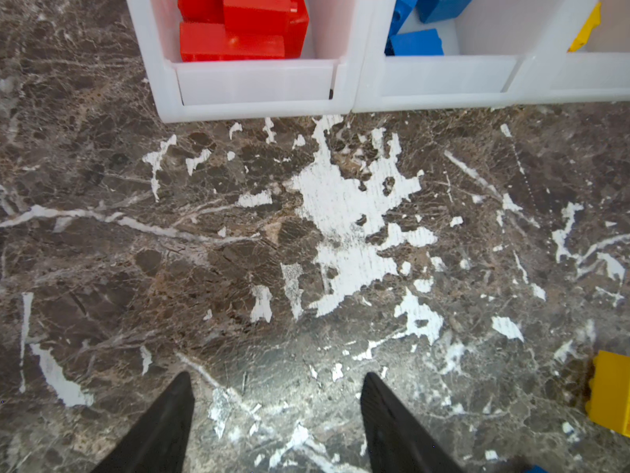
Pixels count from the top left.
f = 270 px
For someone opposite the camera, to bring the red lego near [207, 41] closer to the blue lego near [420, 43], should I say move it to your left or right?
Answer:
Left.
If the goal is to get the blue lego near [420, 43] nearer the photo's vertical midline, should I tap its right or left side?
Answer:
Right.
If you cut the photo in half but wanted to keep the red lego near [207, 41], which half would you keep, left or right?
Answer:
Left.
